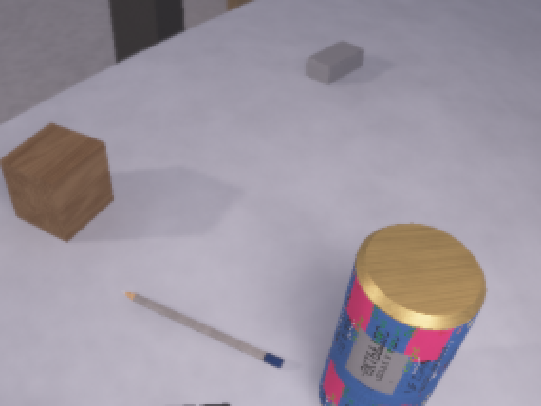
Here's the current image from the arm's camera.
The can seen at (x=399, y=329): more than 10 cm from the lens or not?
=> Yes
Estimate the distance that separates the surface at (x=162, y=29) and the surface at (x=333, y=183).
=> Around 162.1 cm
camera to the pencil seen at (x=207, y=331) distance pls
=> Around 36.3 cm
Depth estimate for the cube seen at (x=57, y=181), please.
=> Around 38.6 cm
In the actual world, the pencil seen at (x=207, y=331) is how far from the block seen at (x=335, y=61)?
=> Around 37.4 cm
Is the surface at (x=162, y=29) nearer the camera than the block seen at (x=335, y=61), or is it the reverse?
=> The block seen at (x=335, y=61)
